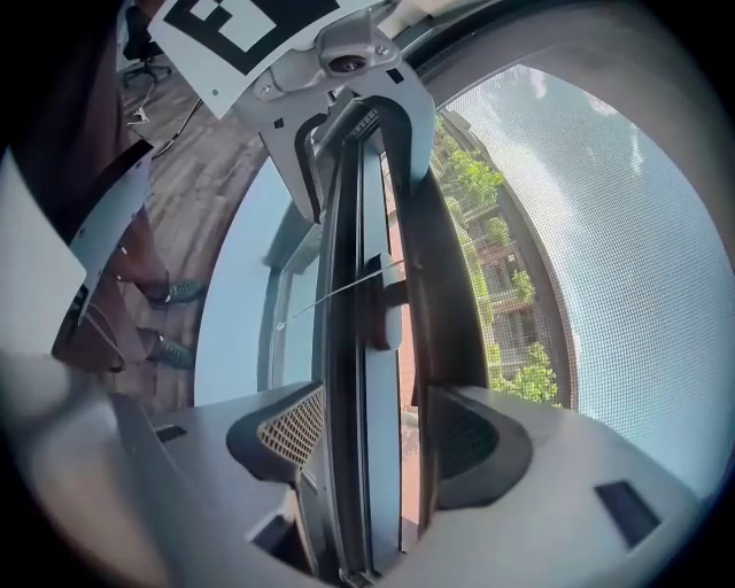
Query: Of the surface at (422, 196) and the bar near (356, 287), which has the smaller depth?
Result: The surface at (422, 196) is nearer the lens.
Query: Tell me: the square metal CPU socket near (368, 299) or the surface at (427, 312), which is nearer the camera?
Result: This image doesn't seem to have a square metal CPU socket in it.
